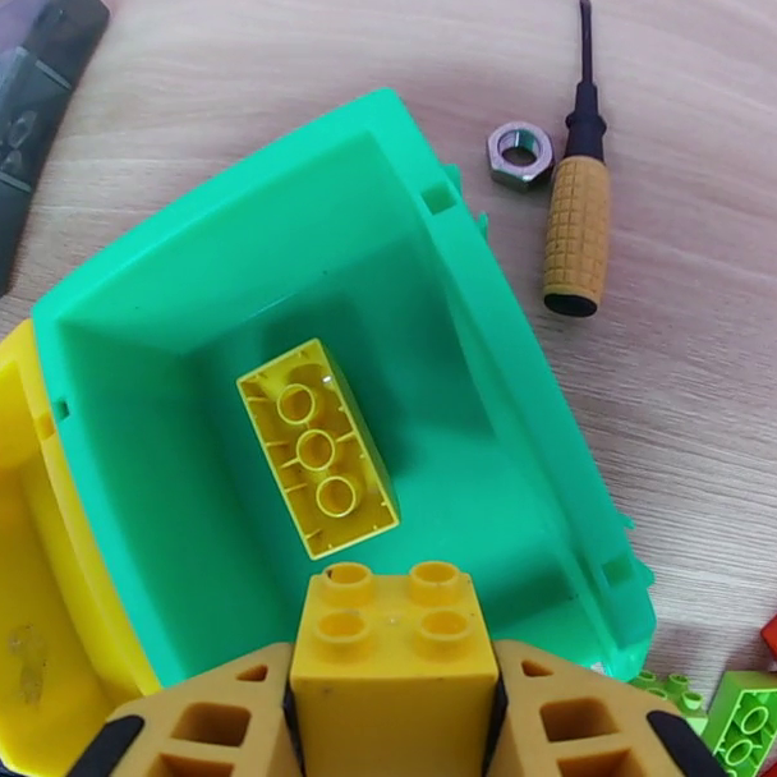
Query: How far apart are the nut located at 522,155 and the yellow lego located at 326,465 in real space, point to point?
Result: 5.3 inches.
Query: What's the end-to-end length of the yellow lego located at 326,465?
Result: 2.5 inches.
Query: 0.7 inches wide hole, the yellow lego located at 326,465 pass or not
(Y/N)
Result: N.
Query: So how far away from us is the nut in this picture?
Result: 7.2 inches.
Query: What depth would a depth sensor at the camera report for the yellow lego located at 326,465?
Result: 6.4 inches.
